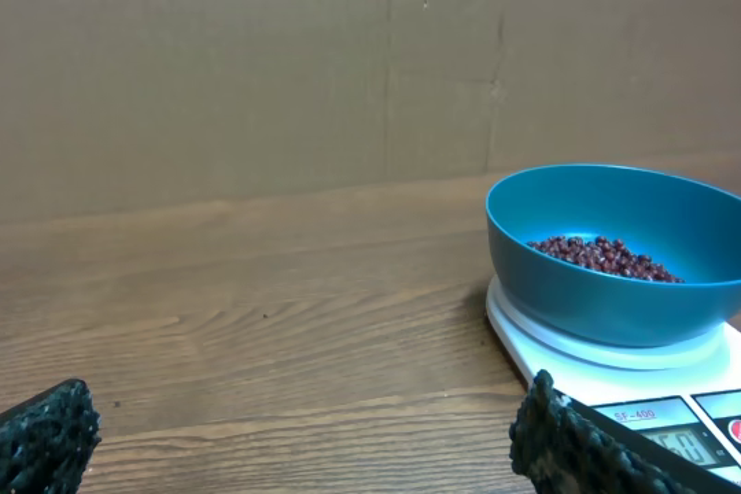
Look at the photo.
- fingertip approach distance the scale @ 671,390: 13.2 centimeters.
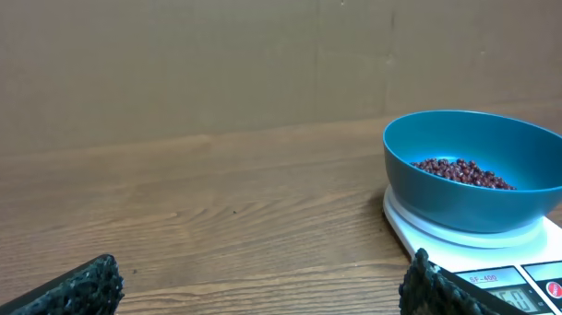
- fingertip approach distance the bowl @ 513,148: 23.1 centimeters.
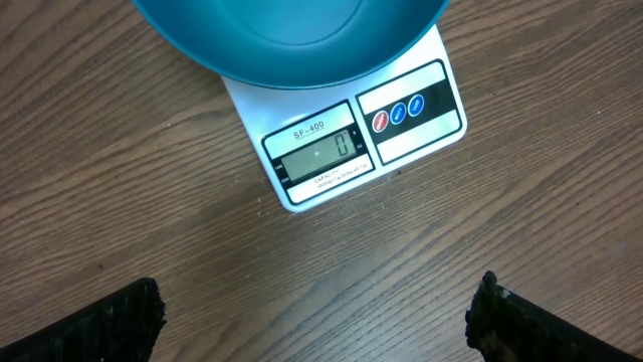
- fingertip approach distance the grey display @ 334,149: 15.1 centimeters.
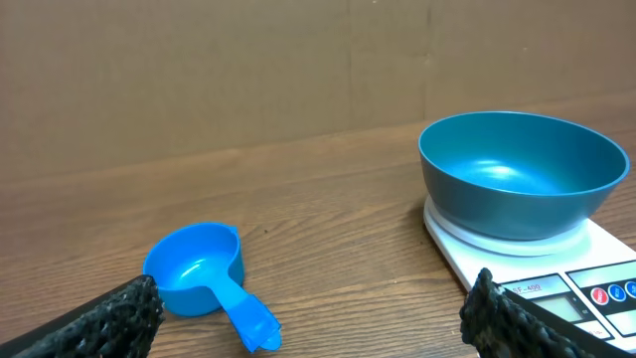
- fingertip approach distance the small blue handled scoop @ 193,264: 19.1 centimeters.
